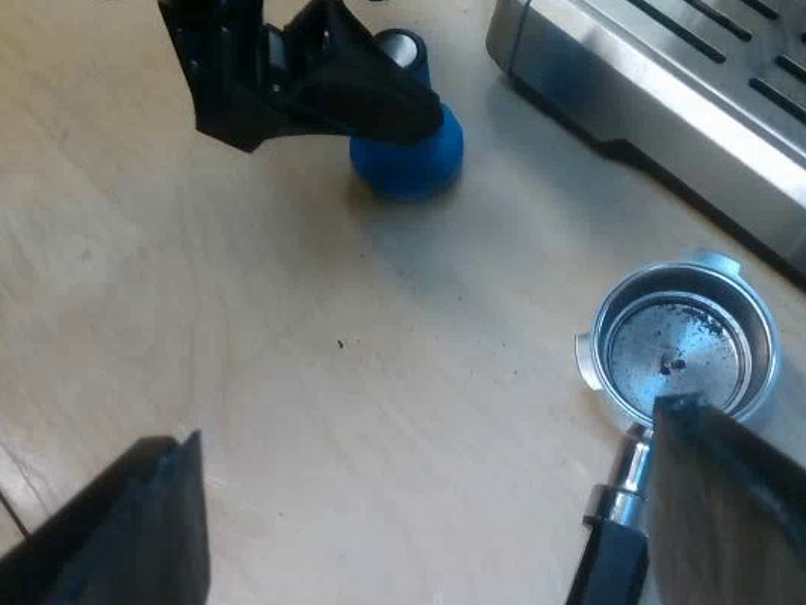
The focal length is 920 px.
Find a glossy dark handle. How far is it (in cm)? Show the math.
Pixel: (605, 590)
Endpoints: (577, 568), (642, 589)
Span in the image = √((642 - 577)² + (589 - 568)²) = 68 px
Actual span ≈ 2.1 cm
Distance from the camera = focal length × actual span / span in the image = 920 × 2.1 / 68 = 28.4 cm
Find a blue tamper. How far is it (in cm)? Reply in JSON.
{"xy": [418, 171], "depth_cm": 39.3}
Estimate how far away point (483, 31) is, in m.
0.45
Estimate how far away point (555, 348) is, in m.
0.37
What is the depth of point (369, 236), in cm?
40.5
